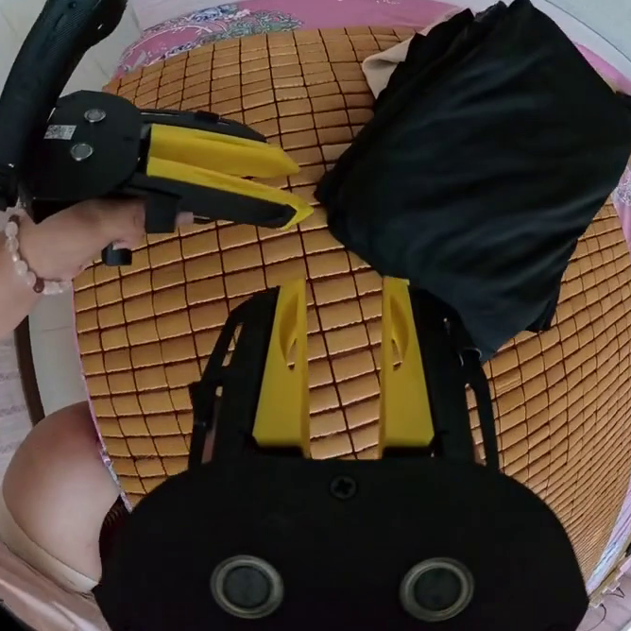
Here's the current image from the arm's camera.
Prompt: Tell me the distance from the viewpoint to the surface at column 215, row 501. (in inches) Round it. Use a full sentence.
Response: The z-distance from the camera to the surface at column 215, row 501 is 2 in.

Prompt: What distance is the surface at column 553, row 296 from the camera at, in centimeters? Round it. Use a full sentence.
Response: Along the camera's viewing axis, the surface at column 553, row 296 is 23 cm out.

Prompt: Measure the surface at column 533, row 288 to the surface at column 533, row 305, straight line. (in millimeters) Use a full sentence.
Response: The segment joining the surface at column 533, row 288 and the surface at column 533, row 305 has a length of 19 mm.

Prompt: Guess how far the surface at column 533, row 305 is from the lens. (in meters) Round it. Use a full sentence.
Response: The distance from the camera to the surface at column 533, row 305 is 0.23 m.

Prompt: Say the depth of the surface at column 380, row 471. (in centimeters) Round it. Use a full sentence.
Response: The camera is separated from the surface at column 380, row 471 by 5 cm.

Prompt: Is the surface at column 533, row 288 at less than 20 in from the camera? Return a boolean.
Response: true

